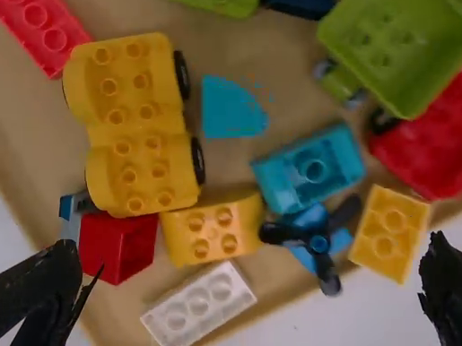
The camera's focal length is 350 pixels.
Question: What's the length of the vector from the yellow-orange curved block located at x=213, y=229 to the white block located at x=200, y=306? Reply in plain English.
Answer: Between the yellow-orange curved block located at x=213, y=229 and the white block located at x=200, y=306, the distance is 53mm.

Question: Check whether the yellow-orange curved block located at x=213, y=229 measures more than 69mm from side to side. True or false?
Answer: false

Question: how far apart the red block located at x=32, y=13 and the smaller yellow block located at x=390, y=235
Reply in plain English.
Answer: The actual distance between the red block located at x=32, y=13 and the smaller yellow block located at x=390, y=235 is close to 238mm.

